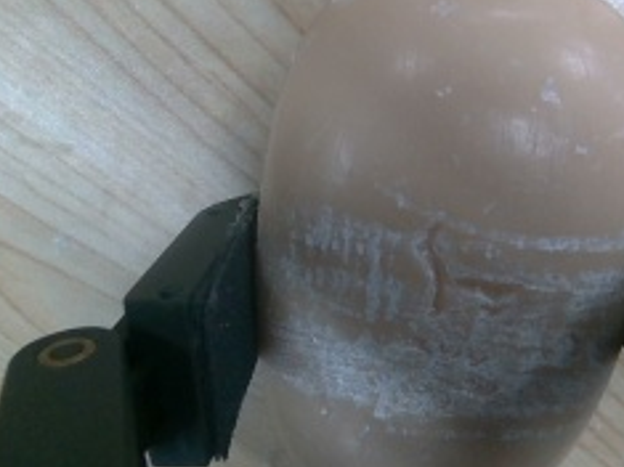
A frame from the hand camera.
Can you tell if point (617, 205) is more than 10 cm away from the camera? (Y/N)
N
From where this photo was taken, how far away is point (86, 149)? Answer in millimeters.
Roughly 106 mm.
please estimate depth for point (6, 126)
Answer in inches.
It's 4 in away.
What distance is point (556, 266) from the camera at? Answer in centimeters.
It's about 7 cm away.
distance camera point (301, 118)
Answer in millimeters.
Close to 72 mm.
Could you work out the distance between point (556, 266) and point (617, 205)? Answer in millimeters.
They're about 11 mm apart.
